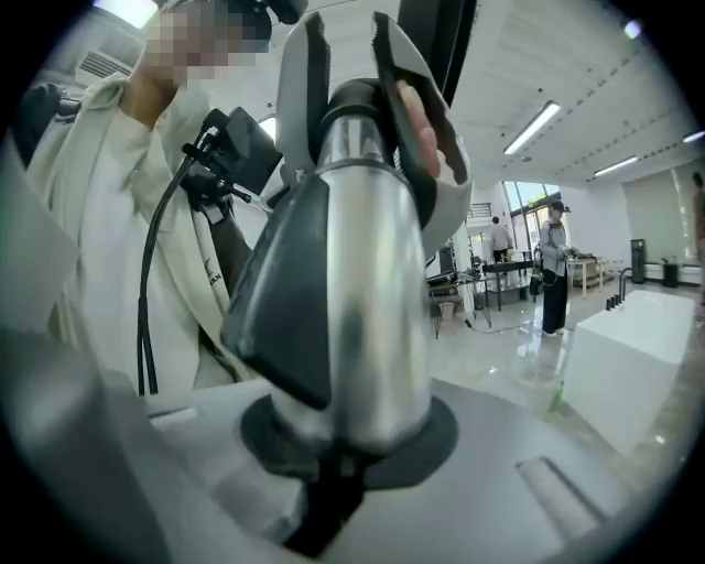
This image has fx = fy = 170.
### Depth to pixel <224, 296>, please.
The depth is 233mm.

